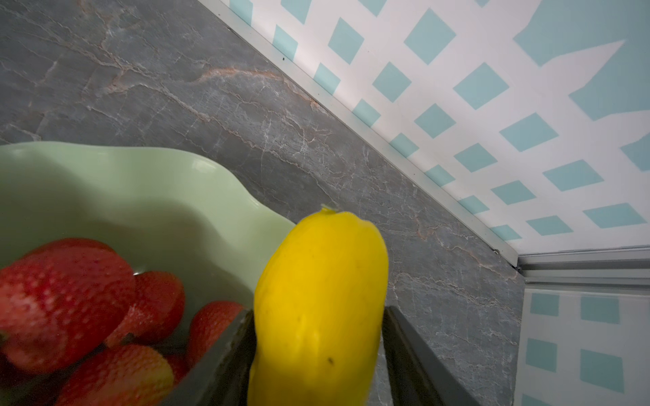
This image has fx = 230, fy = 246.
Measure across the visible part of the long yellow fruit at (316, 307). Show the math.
Actual span: about 4.6 cm
Opposite edges: (254, 304), (383, 312)
Apparent span = sqrt((383 - 254)^2 + (312 - 304)^2) = 129 px
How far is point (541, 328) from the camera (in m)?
0.283
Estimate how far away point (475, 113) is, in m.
0.213
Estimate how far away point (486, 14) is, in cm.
16.2
